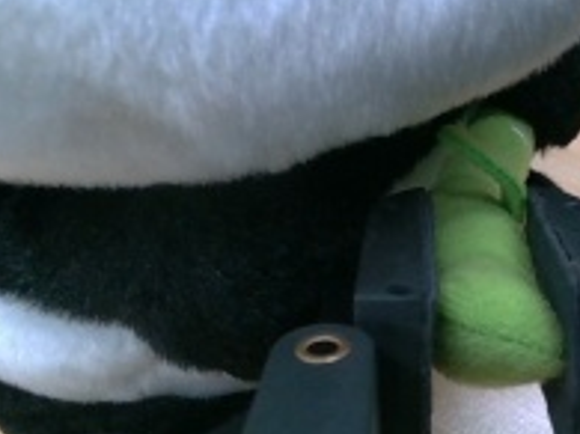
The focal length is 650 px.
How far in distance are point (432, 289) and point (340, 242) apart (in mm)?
21

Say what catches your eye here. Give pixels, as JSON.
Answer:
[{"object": "toy panda", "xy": [168, 60]}]

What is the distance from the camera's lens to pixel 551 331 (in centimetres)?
7.5

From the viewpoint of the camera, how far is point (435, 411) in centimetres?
17.1

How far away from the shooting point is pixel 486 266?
0.082 m

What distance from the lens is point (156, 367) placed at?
0.364 ft

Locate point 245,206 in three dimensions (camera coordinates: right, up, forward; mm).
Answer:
(-6, 2, 103)

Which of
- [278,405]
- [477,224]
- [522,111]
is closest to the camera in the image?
[278,405]

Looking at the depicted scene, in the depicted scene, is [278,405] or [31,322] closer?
[278,405]

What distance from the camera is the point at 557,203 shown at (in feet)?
0.299

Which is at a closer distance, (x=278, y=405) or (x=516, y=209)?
(x=278, y=405)

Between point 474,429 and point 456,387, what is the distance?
1.2 centimetres

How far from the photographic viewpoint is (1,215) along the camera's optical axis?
0.351ft

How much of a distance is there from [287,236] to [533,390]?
105mm

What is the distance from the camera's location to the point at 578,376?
7.0 cm

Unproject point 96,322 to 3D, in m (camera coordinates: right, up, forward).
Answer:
(-0.029, -0.016, 0.107)

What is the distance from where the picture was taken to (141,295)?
0.340 feet
